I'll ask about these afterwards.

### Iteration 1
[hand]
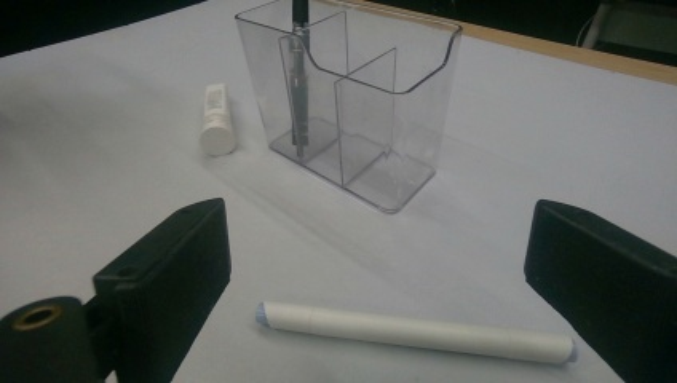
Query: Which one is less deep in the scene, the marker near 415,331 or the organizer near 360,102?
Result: marker
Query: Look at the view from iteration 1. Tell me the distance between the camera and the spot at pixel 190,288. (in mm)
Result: 73
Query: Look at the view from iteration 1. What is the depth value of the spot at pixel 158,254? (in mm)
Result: 65

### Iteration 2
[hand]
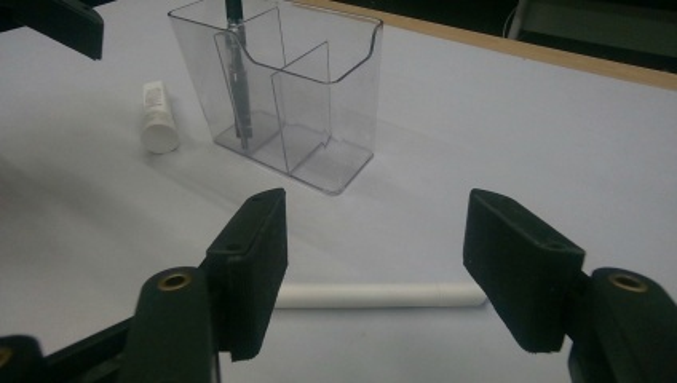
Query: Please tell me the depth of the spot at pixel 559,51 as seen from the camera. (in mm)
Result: 455

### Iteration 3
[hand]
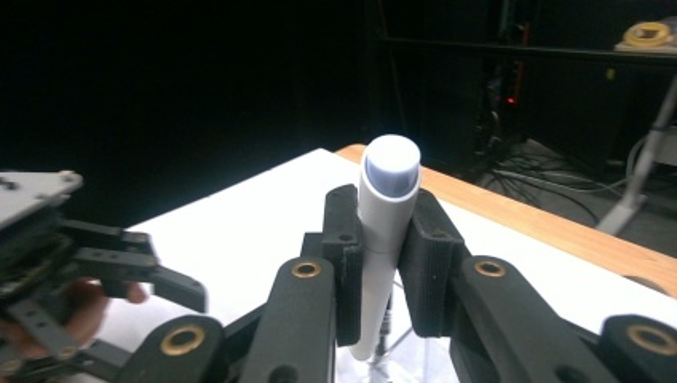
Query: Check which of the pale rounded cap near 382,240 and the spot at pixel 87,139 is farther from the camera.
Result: spot at pixel 87,139
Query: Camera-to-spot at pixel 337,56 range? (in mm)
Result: 1316

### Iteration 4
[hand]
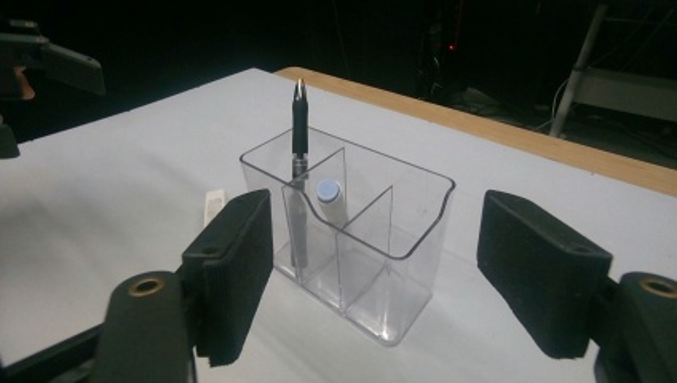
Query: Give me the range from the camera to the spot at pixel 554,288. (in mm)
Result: 69
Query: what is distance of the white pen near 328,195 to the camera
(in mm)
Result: 155
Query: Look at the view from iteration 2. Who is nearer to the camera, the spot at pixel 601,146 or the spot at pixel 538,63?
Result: spot at pixel 601,146
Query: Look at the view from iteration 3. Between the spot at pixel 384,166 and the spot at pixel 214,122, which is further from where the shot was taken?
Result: spot at pixel 214,122
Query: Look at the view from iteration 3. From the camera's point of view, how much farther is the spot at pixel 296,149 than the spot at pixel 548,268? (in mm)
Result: 929
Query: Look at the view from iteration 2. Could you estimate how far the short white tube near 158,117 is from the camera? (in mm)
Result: 276
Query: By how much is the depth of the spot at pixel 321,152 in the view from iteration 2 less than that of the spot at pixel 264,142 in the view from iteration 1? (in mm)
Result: 71
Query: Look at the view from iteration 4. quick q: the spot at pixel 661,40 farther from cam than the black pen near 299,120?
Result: Yes
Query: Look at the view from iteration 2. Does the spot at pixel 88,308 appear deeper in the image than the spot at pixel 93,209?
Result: No
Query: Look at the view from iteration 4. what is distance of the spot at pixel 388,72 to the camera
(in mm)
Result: 1658
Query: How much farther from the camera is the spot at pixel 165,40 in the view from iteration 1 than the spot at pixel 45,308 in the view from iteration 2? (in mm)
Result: 288
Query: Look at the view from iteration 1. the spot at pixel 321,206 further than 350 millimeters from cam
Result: No
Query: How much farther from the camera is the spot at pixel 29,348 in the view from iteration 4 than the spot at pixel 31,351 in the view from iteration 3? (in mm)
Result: 49
